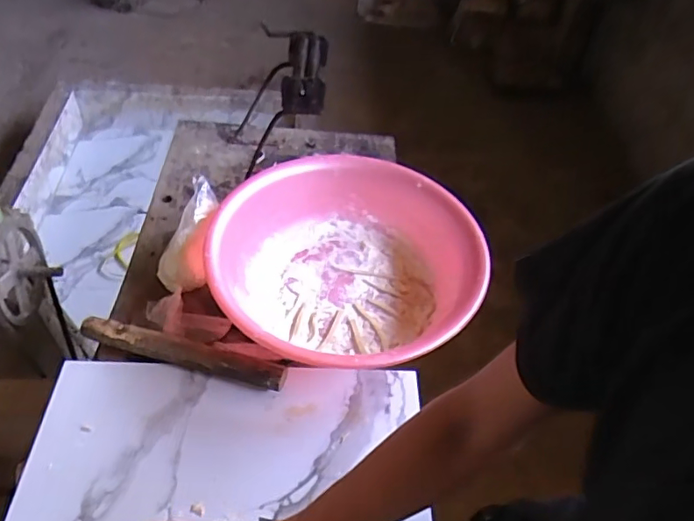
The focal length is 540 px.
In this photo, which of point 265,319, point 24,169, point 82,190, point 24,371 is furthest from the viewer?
point 82,190

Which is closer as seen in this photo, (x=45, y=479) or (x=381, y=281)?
(x=45, y=479)

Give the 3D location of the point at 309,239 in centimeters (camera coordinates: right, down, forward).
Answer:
(-6.8, -3.9, 98.5)

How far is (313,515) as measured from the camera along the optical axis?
51.4 centimetres

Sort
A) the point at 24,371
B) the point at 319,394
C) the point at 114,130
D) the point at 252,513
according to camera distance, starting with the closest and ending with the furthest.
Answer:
the point at 252,513, the point at 319,394, the point at 24,371, the point at 114,130

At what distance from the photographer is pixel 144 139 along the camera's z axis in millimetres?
2544

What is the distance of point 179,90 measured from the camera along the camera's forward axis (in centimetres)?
239.6

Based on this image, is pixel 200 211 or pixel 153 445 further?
pixel 200 211

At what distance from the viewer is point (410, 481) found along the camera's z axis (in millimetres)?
473

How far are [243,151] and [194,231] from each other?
1.186 feet

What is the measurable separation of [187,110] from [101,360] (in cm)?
188.6

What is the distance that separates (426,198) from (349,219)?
14.7 cm

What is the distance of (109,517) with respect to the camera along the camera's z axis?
0.63m

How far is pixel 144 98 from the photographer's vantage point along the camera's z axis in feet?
7.79

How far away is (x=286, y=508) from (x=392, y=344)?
289 mm

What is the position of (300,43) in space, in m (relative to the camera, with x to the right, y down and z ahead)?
(-0.089, -0.411, 1.017)

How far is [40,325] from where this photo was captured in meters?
1.22

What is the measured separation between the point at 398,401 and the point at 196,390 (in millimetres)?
280

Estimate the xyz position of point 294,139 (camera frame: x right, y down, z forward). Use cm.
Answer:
(-11.6, -26.9, 119.7)

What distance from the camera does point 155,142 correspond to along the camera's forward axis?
2446 millimetres

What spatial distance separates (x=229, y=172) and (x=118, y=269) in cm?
105.6

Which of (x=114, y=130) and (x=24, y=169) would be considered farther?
(x=114, y=130)

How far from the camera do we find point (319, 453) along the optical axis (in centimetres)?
69.5
